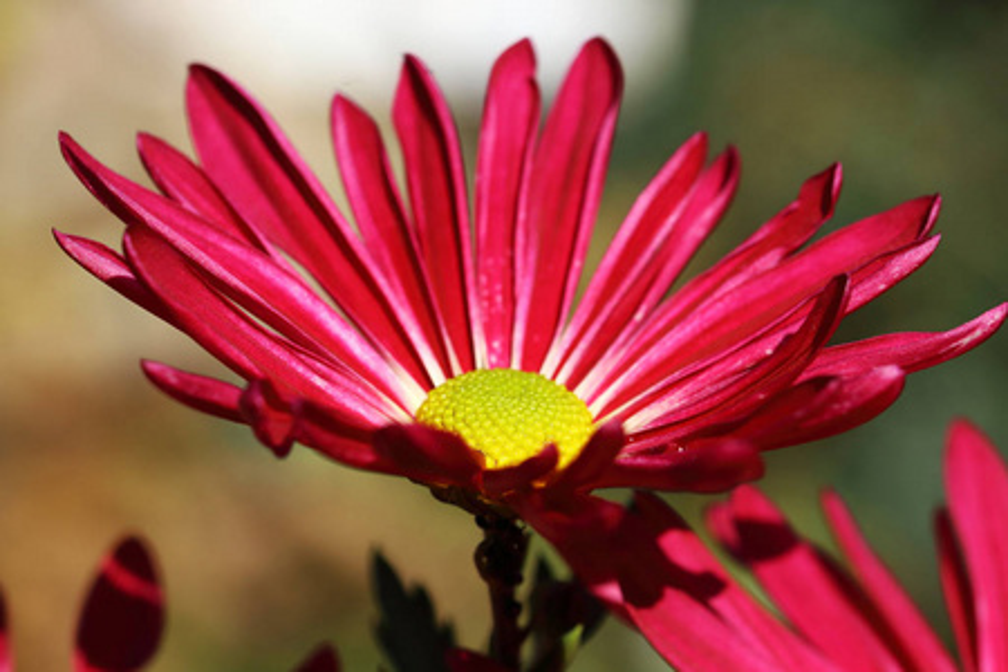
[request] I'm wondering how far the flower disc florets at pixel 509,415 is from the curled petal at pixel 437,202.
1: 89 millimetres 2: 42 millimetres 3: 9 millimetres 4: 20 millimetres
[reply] 4: 20 millimetres
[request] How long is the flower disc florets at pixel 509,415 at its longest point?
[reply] 12 millimetres.
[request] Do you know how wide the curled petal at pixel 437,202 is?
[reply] 4 millimetres.
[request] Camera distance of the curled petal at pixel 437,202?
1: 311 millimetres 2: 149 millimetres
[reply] 2: 149 millimetres
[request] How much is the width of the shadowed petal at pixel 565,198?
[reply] 5 millimetres.
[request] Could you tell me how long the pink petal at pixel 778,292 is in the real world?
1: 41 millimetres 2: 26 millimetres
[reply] 2: 26 millimetres
